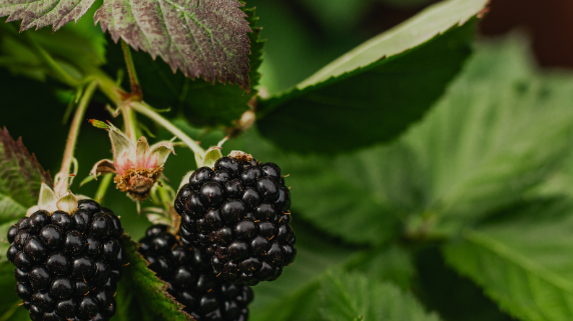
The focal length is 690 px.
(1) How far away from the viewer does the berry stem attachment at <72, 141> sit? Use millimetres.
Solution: Looking through the camera, the berry stem attachment at <72, 141> is about 134 millimetres away.
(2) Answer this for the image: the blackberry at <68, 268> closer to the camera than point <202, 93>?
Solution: yes
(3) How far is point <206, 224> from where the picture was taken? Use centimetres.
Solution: Along the camera's viewing axis, point <206, 224> is 12.1 centimetres out.
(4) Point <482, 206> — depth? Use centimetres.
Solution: The range from the camera to point <482, 206> is 20.8 centimetres.
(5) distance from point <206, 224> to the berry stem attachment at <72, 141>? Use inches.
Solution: distance from point <206, 224> to the berry stem attachment at <72, 141> is roughly 1.3 inches
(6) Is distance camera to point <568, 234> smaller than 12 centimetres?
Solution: no
